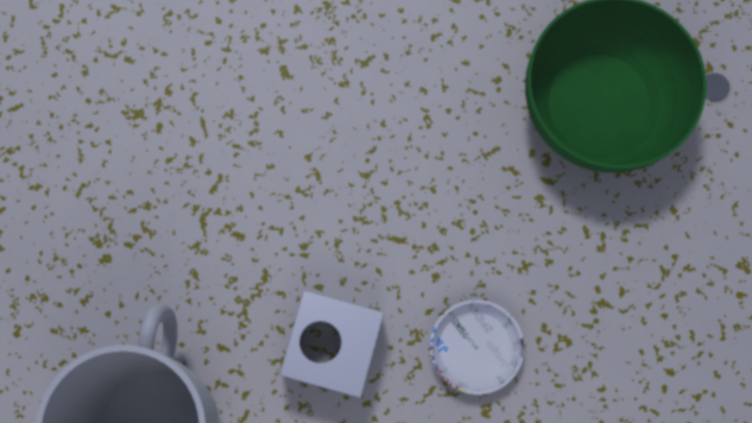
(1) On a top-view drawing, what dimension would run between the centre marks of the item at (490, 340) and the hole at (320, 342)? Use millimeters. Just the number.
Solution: 109
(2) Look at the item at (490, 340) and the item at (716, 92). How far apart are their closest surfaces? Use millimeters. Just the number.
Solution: 222
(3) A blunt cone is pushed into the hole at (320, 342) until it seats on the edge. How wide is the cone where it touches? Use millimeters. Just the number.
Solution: 29
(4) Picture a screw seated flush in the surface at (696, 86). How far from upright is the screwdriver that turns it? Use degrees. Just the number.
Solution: 85
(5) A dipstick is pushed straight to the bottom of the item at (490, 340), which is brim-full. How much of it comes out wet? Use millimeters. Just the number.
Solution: 10
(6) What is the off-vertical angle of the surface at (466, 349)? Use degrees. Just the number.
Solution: 90
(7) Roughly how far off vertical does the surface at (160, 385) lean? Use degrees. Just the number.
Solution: 90
